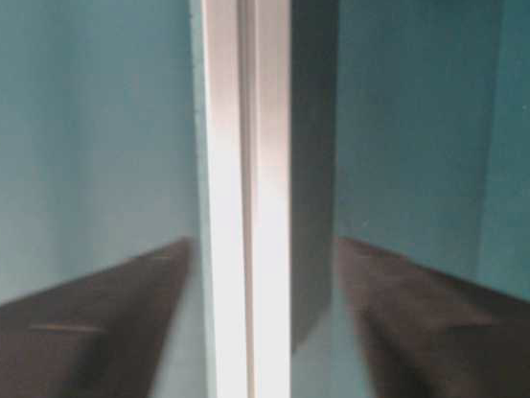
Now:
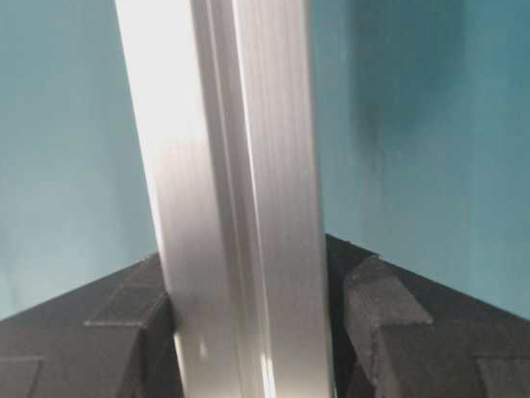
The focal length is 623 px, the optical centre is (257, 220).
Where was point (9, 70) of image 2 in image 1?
out of view
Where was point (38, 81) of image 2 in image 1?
out of view
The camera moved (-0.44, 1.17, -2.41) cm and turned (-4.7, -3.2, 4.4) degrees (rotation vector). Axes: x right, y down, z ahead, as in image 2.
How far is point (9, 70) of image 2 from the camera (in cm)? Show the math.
In image 1: out of view, so can't triangulate
Estimated depth ≈ 29.0 cm
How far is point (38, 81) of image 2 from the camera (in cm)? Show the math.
In image 1: out of view, so can't triangulate
Estimated depth ≈ 29.2 cm
